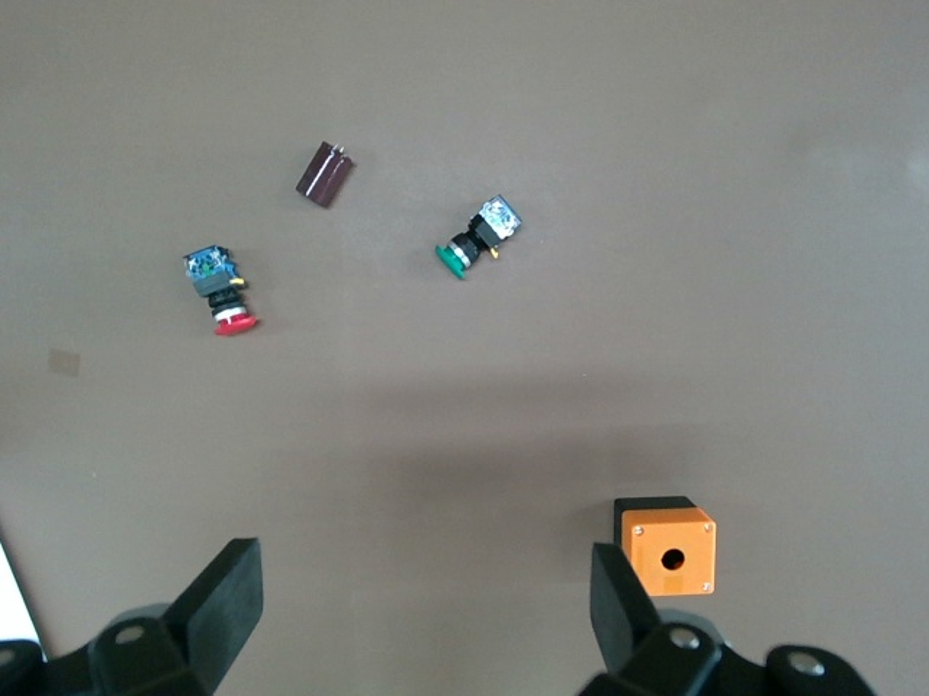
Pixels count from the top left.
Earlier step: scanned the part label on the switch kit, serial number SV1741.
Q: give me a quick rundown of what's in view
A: Two push-button switches, one red-capped and one green-capped, lie on a plain grey-brown surface with a dark cylinder near them. An orange and black box with a round hole sits at the lower right. Black gripper fingers show at the bottom left and right, and there's a bit of something white at the left edge.
Q: how far left or right do the fingers have to go to be in line with the orange box at (665, 547)
A: 19.4 cm to the right.
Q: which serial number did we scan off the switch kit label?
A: SV1741
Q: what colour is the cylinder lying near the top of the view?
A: It's a dark brownish maroon.
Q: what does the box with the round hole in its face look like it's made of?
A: It looks like moulded plastic, with small metal screws at the corners.
